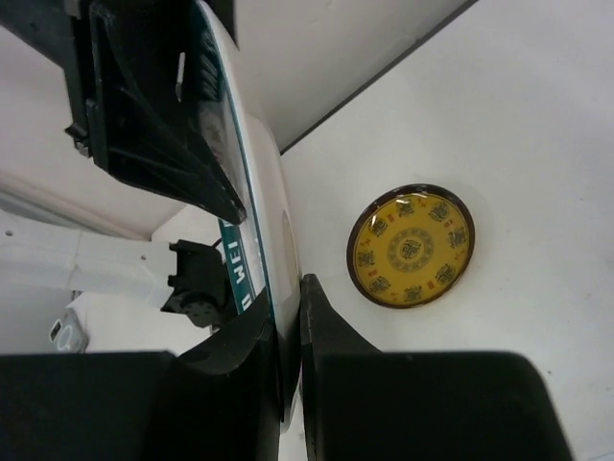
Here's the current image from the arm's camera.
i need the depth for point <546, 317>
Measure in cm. 32.9
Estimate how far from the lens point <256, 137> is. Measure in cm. 12.0
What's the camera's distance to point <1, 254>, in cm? 33.9
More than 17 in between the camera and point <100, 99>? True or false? False.
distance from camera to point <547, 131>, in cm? 39.5
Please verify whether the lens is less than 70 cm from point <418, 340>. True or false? True.
